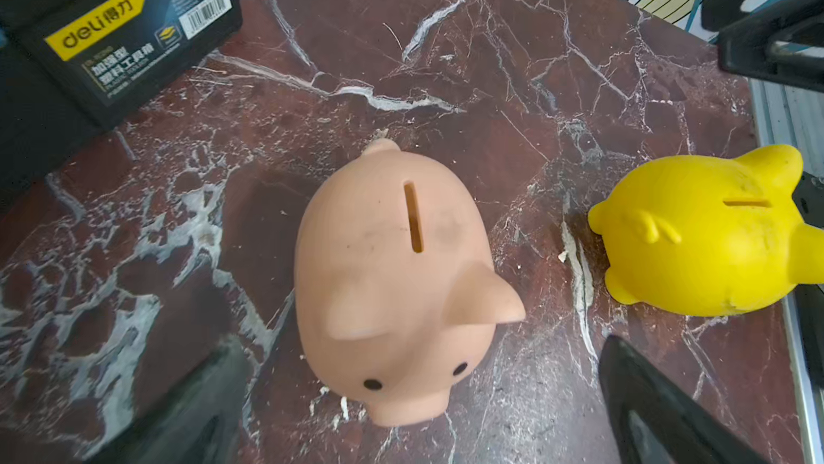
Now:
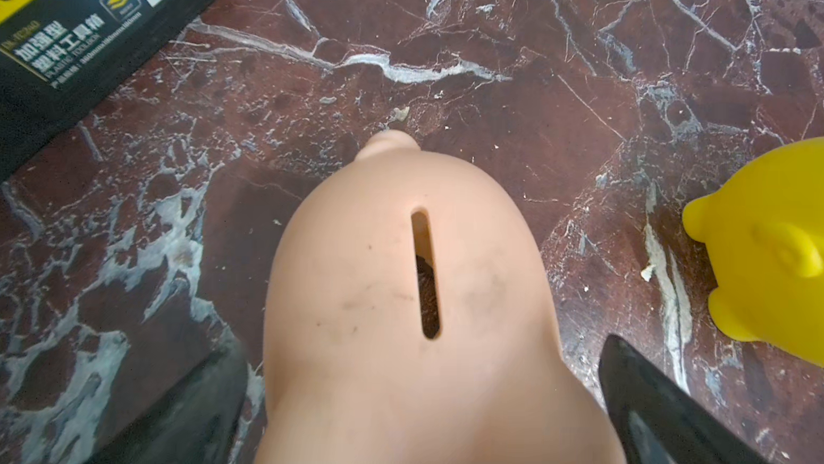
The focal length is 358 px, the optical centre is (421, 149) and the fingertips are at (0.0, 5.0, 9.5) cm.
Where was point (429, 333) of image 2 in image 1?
[416, 249]
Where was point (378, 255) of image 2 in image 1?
[384, 206]
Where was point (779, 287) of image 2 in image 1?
[640, 254]
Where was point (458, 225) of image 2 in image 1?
[433, 191]
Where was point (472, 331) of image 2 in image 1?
[441, 249]
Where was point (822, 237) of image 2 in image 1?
[658, 216]
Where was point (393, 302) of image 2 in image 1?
[395, 232]
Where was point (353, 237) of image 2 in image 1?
[367, 196]
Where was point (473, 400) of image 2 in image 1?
[442, 289]
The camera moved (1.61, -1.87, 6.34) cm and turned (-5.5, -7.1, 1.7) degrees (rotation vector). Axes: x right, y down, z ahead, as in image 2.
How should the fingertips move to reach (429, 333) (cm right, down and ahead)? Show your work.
Match in image 1: (416, 249)
Lens distortion: small
Without the rotation = (416, 249) rotated by (5.5, 7.1, -1.7) degrees = (463, 213)
Parallax in y = 213 - 333 = -120 px
Pixels from centre = 213 - 149 = 64 px
Depth = (focal length · move down - pixels from centre · move ahead) / parallax = (358 · (-1.87) - 64 · 6.34) / (-120) = (-669.46 - 405.76) / (-120) = -1075.22 / (-120) = 9.0 cm
Right of the camera ≈ 0.2 cm
Down from the camera ≈ 4.3 cm
From the fingertips = (right, down, depth) - fingertips = (0.2, 4.3, 9.0) - (0.0, 5.0, 9.5) = (0.2, -0.7, -0.5) cm
Between the fingers? yes
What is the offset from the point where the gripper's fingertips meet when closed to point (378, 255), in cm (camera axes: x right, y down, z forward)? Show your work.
Match in image 1: (384, 206)
Lens distortion: small
Without the rotation = (384, 206) rotated by (5.5, 7.1, -1.7) degrees = (430, 171)
Parallax in y = 171 - 255 = -84 px
Pixels from centre = 171 - 149 = 22 px
Depth = (focal length · move down - pixels from centre · move ahead) / parallax = (358 · (-1.87) - 22 · 6.34) / (-84) = (-669.46 - 139.48) / (-84) = -808.94 / (-84) = 9.6 cm
Right of the camera ≈ -1.2 cm
Down from the camera ≈ 2.7 cm
From the fingertips = (right, down, depth) - fingertips = (-1.2, 2.7, 9.6) - (0.0, 5.0, 9.5) = (-1.2, -2.3, 0.1) cm
Between the fingers? no
